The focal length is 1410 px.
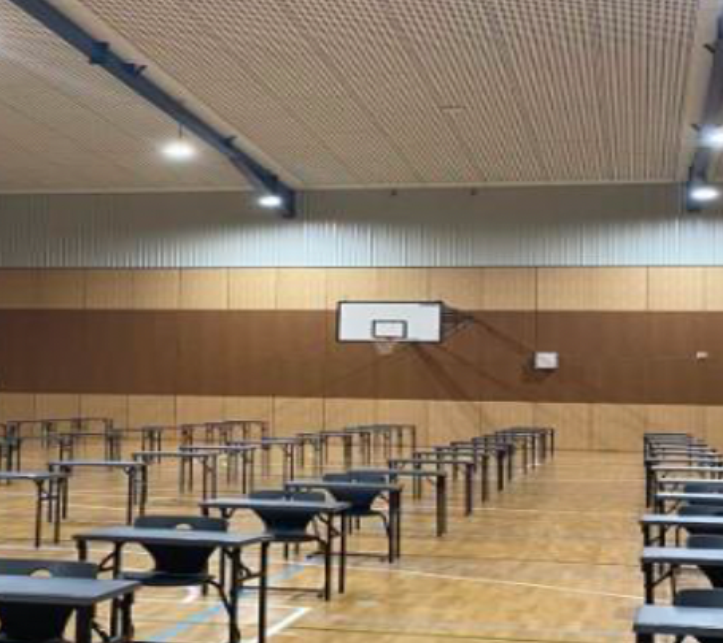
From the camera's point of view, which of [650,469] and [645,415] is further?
[645,415]

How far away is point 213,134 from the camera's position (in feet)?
79.8

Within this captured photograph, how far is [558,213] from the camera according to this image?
29.9 m

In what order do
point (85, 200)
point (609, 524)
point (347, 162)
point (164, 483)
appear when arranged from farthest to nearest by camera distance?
1. point (85, 200)
2. point (347, 162)
3. point (164, 483)
4. point (609, 524)

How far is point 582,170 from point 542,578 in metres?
16.7

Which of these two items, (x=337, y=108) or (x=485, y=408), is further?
(x=485, y=408)

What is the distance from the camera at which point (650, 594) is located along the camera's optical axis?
7.13 m

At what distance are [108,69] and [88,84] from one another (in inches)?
62.5

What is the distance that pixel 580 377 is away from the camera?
29.8 metres

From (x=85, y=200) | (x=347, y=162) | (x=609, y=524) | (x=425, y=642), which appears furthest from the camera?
(x=85, y=200)

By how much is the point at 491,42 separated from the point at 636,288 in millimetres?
13429

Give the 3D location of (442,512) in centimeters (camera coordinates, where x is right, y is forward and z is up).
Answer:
(81, 1468, -195)

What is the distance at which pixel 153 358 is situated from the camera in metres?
31.0

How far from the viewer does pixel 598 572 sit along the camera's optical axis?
11.8 meters

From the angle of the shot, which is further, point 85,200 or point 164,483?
point 85,200

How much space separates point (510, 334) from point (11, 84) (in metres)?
13.2

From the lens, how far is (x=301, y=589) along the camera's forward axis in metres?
10.3

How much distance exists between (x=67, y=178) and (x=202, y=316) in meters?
4.38

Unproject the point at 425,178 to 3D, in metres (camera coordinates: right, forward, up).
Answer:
(1.20, 28.05, 2.80)

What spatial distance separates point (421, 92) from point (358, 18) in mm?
4253

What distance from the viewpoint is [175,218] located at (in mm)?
31095

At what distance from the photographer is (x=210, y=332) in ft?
101

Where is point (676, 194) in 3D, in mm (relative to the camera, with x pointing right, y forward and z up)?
(6221, 29471, 2550)
